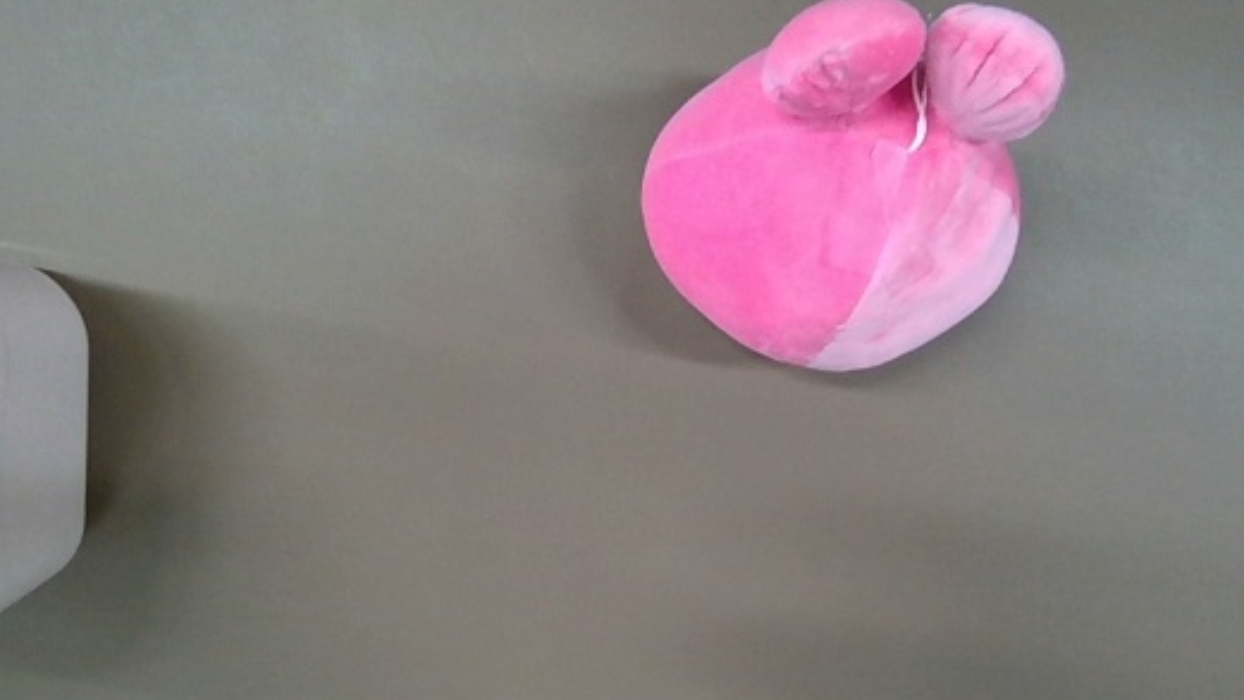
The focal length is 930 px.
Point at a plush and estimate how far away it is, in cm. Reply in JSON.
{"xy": [829, 197], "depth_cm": 38.7}
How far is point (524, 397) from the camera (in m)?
0.556
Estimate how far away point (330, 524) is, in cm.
57.6
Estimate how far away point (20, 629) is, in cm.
59.6
